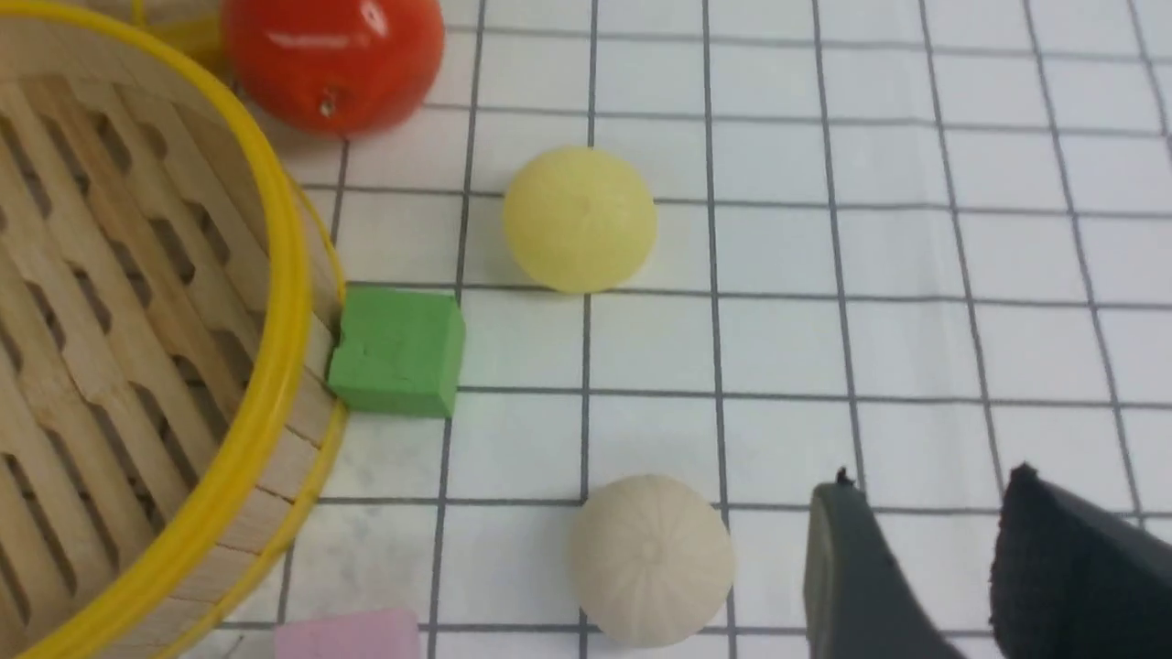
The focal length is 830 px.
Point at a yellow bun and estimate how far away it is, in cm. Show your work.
Position in the image: (580, 207)
Opposite edges: (504, 219), (656, 219)
Size in the image = 656 - 504 = 152 px
True size ≈ 5.5 cm
Depth = focal length · true size / size in the image = 830 · 5.5 / 152 = 30.0 cm
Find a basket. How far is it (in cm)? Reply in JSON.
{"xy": [172, 415], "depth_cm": 26.1}
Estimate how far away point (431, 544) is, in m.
0.280
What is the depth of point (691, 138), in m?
0.340
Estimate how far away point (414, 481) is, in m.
0.287
